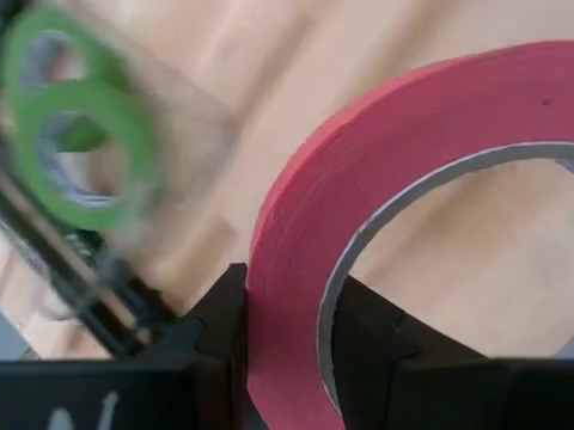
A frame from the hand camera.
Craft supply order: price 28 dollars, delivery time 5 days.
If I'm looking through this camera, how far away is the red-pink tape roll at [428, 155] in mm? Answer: 76 millimetres
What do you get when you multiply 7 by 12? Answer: Eighty-four
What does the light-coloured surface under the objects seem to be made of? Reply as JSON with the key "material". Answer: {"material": "wood"}
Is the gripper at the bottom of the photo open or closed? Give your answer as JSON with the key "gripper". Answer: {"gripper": "closed"}
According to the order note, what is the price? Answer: The price is 28 dollars.
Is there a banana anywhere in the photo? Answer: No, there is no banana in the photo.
